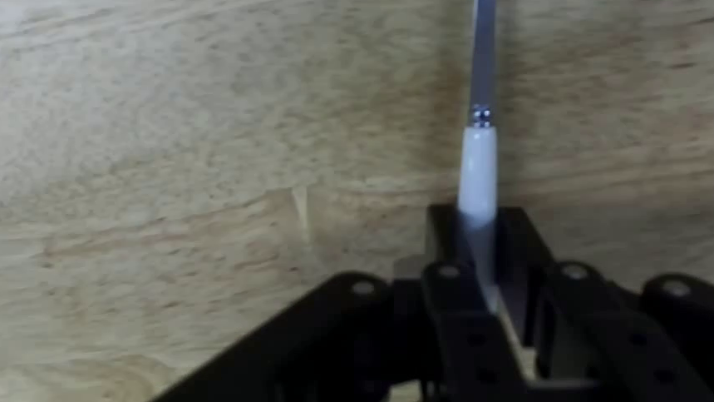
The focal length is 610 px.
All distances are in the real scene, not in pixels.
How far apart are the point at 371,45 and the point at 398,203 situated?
4.6 cm

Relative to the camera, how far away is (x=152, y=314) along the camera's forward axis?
0.200m

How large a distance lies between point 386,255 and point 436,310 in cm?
7.5

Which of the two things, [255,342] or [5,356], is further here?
[5,356]

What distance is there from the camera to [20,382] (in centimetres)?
21.5

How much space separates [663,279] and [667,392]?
4.3 cm

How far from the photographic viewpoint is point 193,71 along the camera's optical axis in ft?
0.553

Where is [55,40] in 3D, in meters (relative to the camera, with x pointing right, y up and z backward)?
(-0.083, 0.044, -0.169)

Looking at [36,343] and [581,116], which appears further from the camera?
[36,343]

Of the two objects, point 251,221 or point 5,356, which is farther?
point 5,356

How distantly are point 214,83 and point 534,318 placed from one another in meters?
0.104

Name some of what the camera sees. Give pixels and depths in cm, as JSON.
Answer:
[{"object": "spoon", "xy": [484, 75], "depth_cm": 15.9}]

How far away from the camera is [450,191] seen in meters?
0.175

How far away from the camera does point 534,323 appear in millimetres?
139

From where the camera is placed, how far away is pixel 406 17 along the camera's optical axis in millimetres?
158

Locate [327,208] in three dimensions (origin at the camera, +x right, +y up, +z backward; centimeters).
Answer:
(-0.9, -0.2, -18.1)

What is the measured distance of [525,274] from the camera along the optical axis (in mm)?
138

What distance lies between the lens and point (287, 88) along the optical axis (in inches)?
6.62
